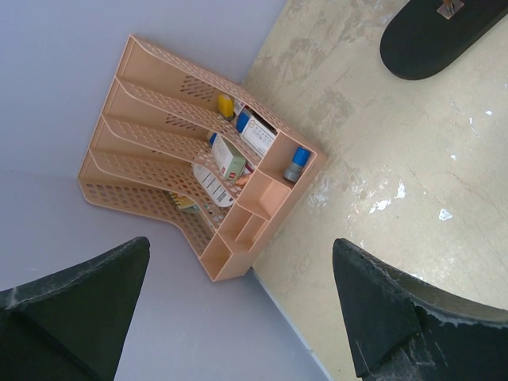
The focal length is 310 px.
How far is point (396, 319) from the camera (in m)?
0.082
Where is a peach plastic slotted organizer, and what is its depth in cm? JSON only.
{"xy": [167, 131], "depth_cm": 71.1}
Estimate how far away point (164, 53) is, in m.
0.572
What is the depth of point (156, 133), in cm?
67.2
